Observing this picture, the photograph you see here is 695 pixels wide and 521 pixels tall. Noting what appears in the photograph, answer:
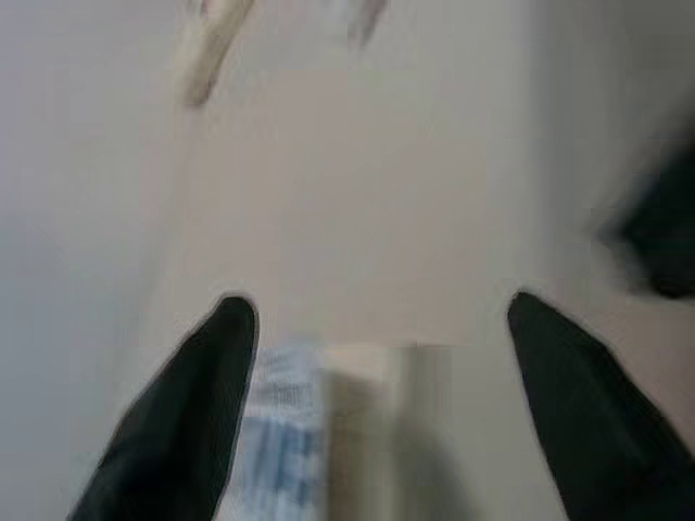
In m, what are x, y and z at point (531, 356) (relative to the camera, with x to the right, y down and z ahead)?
(0.037, 0.020, 0.091)

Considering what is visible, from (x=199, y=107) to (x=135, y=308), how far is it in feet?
1.57

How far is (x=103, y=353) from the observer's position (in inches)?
33.05

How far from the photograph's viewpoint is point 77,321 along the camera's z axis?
83.2cm

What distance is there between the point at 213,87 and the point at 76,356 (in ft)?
2.01

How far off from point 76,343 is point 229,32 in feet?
2.20

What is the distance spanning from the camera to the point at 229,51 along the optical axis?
35.42 inches

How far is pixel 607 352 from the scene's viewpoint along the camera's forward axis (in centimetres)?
7.4

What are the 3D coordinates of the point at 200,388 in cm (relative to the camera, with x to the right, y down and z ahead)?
(-2.3, 2.0, 6.9)

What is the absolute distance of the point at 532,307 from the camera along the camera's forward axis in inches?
3.71

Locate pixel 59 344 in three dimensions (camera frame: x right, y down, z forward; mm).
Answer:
(-535, 156, 813)

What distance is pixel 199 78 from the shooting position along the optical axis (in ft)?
3.26

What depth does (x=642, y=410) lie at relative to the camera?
0.07 meters

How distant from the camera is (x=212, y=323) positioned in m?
0.09

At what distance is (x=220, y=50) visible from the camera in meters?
0.90
